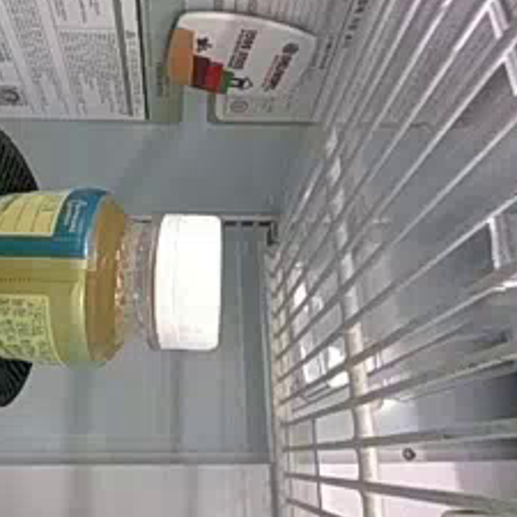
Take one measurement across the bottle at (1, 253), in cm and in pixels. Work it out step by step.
True size ≈ 4.6 cm
Edge pixels: (1, 198), (1, 355)
Apparent size = 355 - 198 = 157 px
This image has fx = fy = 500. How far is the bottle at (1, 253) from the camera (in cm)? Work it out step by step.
Depth = focal length · true size / apparent size = 500 · 4.6 / 157 = 14.6 cm
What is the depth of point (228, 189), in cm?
37.2
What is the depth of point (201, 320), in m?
0.145
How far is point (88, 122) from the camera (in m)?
0.299
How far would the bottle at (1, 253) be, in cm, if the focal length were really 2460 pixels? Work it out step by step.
Depth = focal length · true size / apparent size = 2460 · 4.6 / 157 = 72.1 cm
